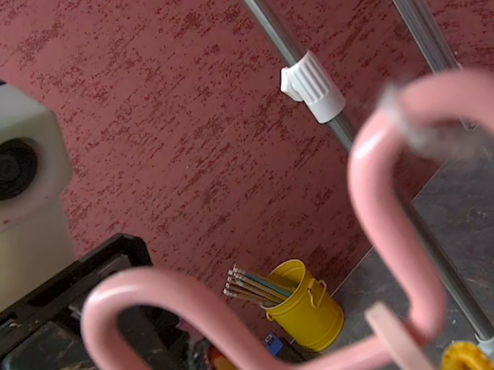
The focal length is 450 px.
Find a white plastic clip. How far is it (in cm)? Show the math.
Position in the image: (306, 80)
Edges: (293, 65), (331, 119)
Span in the image = sqrt((331 - 293)^2 + (119 - 65)^2) = 66 px
Physical span ≈ 5.1 cm
Depth = focal length * physical span / span in the image = 450 * 5.1 / 66 = 34.8 cm
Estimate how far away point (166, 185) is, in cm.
73.7
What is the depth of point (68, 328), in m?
0.157
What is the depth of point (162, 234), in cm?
75.0
